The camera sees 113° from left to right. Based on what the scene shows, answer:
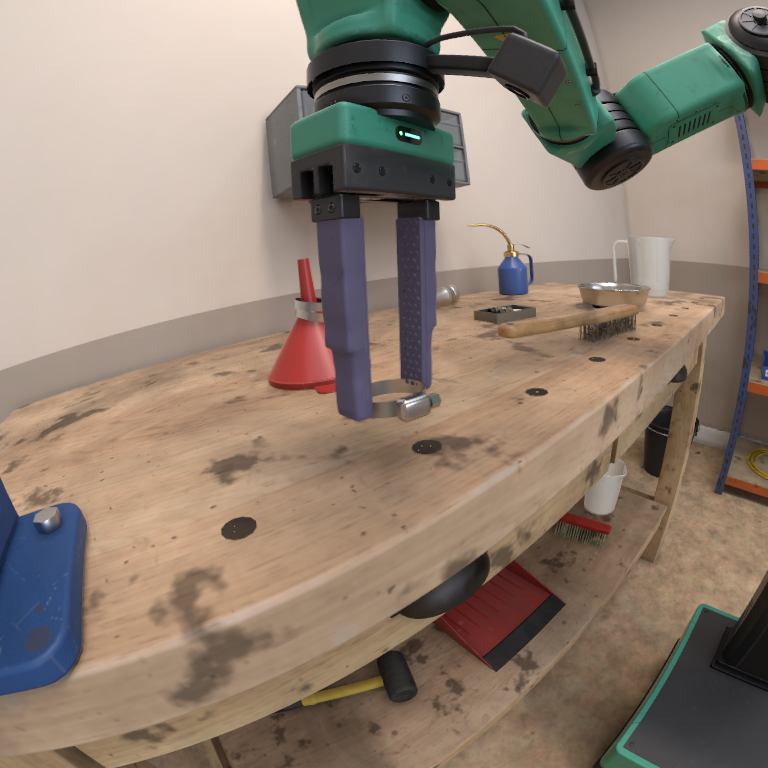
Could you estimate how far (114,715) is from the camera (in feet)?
0.30

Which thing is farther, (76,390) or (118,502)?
(76,390)

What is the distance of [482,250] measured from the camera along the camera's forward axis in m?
1.06

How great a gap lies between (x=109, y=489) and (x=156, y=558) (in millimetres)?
100

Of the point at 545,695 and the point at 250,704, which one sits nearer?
the point at 250,704

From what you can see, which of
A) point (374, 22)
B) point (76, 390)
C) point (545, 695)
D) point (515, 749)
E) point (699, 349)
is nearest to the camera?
point (374, 22)

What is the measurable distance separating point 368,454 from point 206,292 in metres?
0.58

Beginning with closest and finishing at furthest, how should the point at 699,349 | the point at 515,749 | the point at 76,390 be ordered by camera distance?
1. the point at 76,390
2. the point at 515,749
3. the point at 699,349

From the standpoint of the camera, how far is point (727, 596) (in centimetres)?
76.2

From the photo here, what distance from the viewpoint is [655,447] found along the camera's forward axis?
142.6 centimetres

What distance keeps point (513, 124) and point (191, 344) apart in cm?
118.4

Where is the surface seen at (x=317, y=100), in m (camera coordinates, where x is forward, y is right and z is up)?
(0.152, -0.032, 0.137)

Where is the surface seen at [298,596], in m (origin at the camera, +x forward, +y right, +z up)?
(0.134, -0.033, -0.082)

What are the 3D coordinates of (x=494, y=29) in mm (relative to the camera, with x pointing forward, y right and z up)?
(113, 47, 151)

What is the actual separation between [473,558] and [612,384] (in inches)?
7.79

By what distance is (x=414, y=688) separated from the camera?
558 mm

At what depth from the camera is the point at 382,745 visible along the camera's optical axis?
1.566ft

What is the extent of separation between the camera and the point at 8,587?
9.8 cm

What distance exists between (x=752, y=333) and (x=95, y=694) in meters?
1.78

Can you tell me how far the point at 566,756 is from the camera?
0.52m

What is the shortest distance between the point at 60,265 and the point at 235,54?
1.778 feet

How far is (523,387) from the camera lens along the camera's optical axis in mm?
313
